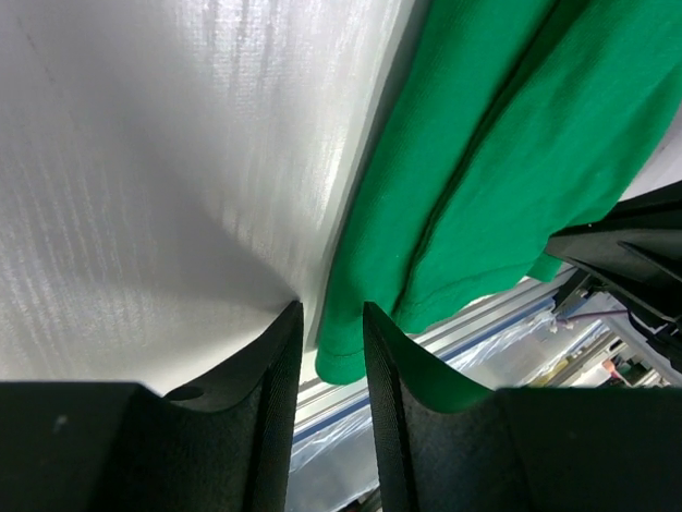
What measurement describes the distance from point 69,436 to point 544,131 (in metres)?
0.13

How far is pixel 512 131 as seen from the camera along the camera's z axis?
0.399 ft

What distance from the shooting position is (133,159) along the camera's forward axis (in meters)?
0.08

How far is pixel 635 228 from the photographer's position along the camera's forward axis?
20.2 centimetres

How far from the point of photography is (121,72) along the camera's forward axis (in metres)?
0.07

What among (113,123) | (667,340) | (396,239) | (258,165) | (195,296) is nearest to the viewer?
(113,123)

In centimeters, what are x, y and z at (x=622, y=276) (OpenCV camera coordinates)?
(15.0, 1.1, 22.6)

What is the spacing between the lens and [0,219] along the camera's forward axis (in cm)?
7.1

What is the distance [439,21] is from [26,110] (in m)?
0.08

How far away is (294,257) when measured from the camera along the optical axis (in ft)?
0.41

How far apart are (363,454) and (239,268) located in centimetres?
34.5

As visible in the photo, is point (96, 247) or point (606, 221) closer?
point (96, 247)

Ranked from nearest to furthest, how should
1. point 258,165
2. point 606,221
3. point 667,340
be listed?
1. point 258,165
2. point 606,221
3. point 667,340

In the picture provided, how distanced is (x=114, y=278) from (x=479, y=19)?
0.10 metres

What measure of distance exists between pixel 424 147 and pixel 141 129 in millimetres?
69

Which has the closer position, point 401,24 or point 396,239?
point 401,24

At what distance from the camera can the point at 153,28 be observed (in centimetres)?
6.3

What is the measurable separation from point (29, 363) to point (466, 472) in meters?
0.10

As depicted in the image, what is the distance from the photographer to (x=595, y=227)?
211mm

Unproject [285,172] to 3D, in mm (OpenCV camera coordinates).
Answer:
(-13, -19, 99)

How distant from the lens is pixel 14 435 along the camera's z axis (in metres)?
0.03

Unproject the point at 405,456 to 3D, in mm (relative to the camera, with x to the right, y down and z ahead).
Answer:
(9, 29, 61)
